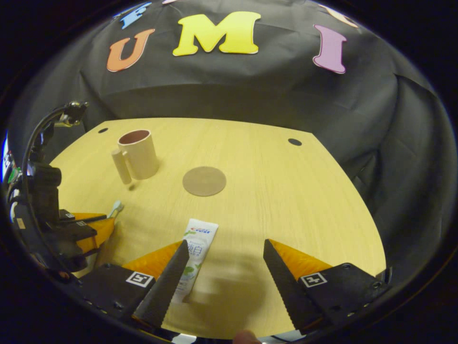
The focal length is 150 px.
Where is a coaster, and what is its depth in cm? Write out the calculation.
Position in the image: (203, 180)
Opposite edges: (182, 181), (225, 181)
Apparent span = 225 - 182 = 43 px
True span ≈ 9.5 cm
Distance from the camera = focal length · true span / apparent span = 150 · 9.5 / 43 = 33.1 cm
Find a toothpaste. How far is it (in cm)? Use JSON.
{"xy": [201, 230], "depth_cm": 23.6}
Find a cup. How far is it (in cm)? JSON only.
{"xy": [135, 144], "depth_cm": 26.1}
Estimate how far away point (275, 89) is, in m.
0.493
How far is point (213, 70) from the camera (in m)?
0.473
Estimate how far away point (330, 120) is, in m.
0.535
